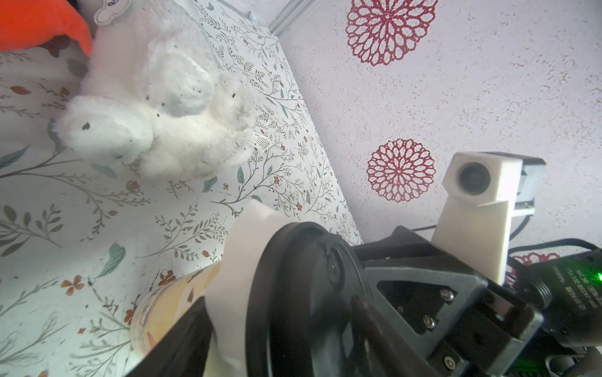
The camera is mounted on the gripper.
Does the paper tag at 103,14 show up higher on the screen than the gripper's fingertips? Yes.
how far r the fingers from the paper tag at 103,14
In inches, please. About 9.9in from the paper tag at 103,14.
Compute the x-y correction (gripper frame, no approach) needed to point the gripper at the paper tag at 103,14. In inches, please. It's 6.0in left and 5.1in up in the gripper's frame.
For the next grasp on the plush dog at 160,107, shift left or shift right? Pretty sure it's left.
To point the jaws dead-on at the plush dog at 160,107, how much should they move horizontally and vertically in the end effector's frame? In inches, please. The in-plane displacement from the gripper axis to the plush dog at 160,107 amounts to 3.4in left and 2.7in up.
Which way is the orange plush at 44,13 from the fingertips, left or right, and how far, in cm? For the orange plush at 44,13: 17.6cm left.
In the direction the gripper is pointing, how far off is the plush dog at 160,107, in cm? Around 8.7cm forward.
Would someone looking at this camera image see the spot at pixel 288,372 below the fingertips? Yes.
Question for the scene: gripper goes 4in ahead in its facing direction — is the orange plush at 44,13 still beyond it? Yes
